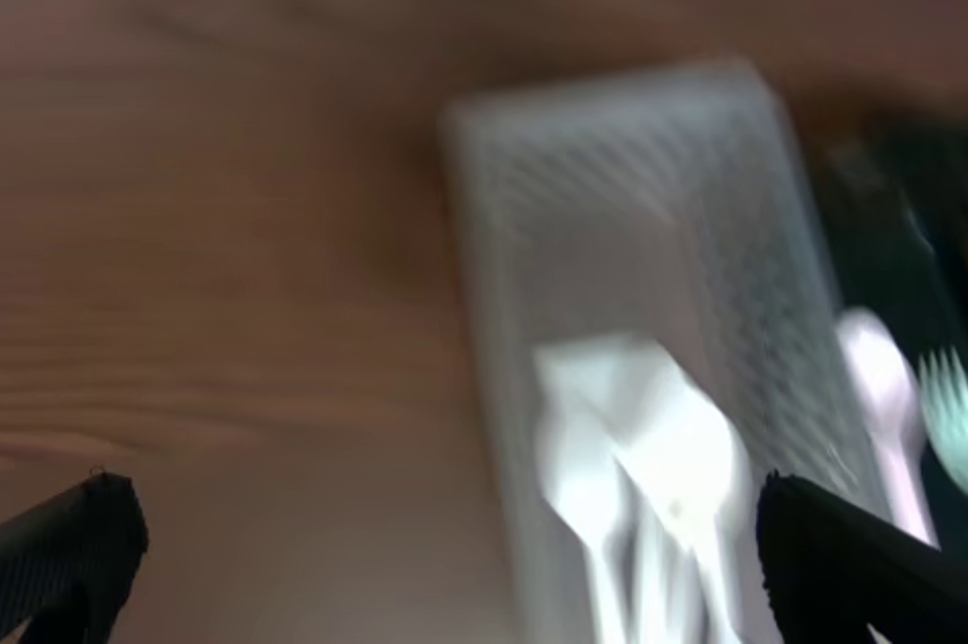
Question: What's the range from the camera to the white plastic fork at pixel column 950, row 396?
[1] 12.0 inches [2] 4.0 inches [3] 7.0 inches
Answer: 1

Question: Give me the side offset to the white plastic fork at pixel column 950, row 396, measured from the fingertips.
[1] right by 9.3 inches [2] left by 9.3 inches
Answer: 1

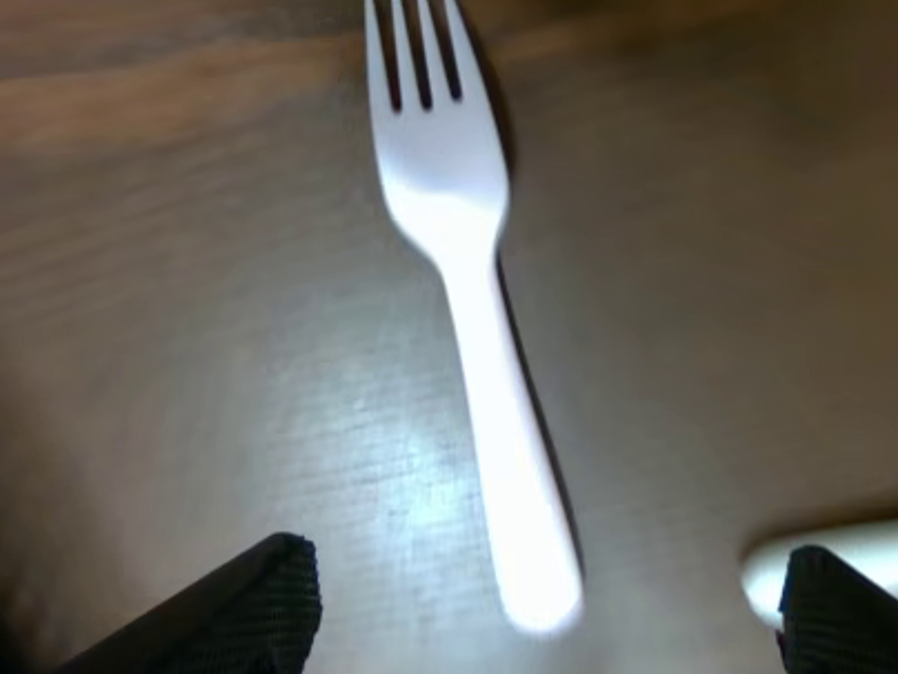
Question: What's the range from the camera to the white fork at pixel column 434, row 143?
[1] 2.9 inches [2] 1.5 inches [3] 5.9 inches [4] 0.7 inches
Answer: 3

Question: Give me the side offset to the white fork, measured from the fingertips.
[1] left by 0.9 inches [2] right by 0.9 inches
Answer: 1

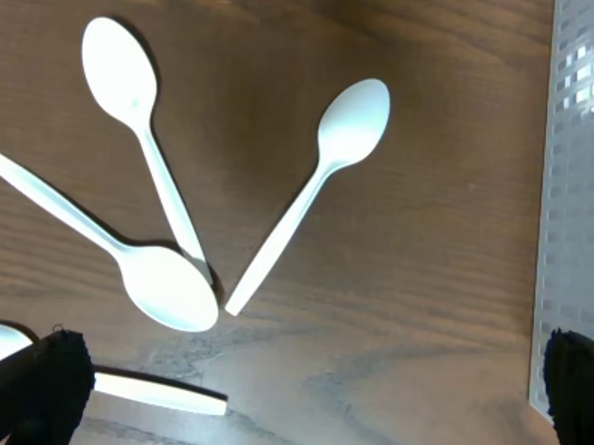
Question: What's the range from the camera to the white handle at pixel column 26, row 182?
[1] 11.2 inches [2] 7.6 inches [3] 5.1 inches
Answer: 1

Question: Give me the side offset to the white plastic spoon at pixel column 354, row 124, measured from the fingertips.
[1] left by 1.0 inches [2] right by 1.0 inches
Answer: 2

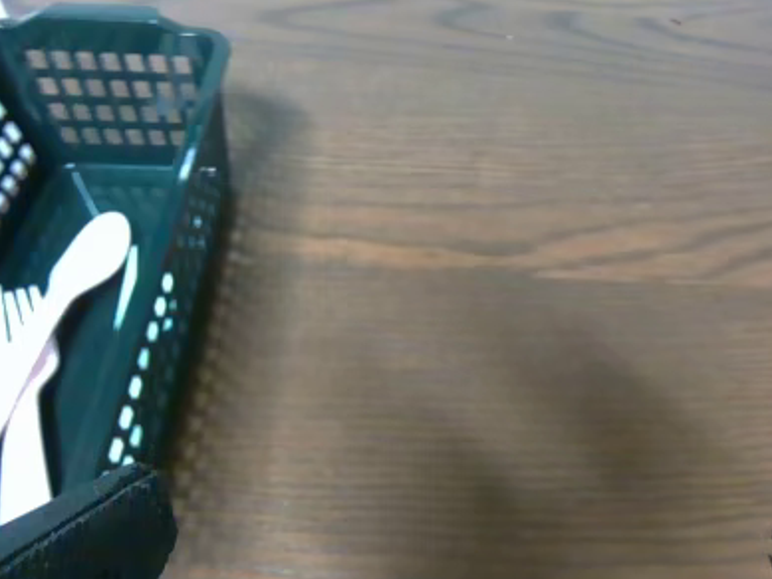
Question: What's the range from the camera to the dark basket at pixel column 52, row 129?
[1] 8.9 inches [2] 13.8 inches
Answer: 2

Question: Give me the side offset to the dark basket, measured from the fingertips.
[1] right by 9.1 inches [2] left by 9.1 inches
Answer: 2

